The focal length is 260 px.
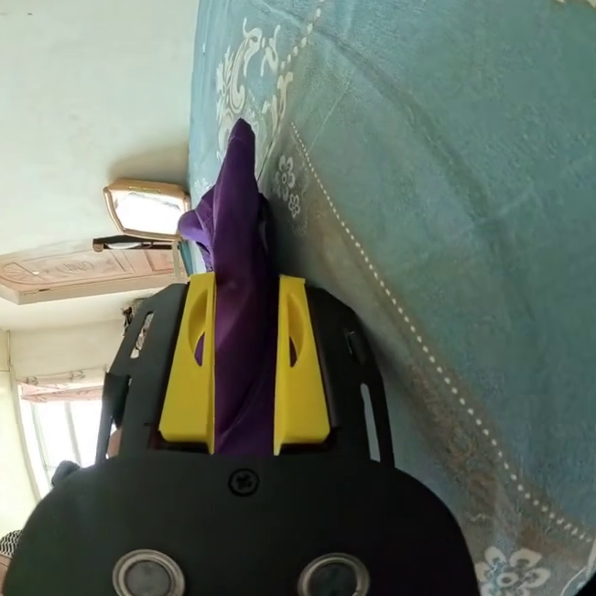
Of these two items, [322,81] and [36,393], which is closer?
[322,81]

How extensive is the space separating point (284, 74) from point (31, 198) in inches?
47.88

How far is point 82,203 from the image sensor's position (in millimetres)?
816

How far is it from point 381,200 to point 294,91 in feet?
0.38

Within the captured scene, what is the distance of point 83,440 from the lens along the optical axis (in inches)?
93.95

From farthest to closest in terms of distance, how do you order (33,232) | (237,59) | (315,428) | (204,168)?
1. (33,232)
2. (204,168)
3. (237,59)
4. (315,428)

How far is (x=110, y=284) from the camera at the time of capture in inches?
75.84

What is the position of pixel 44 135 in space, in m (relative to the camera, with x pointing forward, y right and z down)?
(0.436, -0.782, -0.525)

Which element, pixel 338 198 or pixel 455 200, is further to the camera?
pixel 338 198

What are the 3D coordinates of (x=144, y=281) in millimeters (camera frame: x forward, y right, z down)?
(2066, -1408, -141)

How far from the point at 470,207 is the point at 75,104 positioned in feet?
3.05

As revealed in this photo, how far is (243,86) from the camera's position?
0.23 meters

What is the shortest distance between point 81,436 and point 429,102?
4.24 metres

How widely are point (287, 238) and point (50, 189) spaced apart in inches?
44.72

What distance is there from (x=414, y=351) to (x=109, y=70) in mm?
861

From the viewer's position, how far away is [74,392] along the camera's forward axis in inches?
90.87

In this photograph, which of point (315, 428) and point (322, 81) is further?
point (322, 81)

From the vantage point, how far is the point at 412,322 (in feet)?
0.34

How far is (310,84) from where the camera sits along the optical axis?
129 mm

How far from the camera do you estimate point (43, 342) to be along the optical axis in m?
2.22

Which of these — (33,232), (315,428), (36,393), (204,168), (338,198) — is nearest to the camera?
(315,428)

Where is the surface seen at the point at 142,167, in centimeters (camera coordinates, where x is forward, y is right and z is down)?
(77.4, -57.8, -50.3)

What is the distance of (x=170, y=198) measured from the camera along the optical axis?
879 millimetres
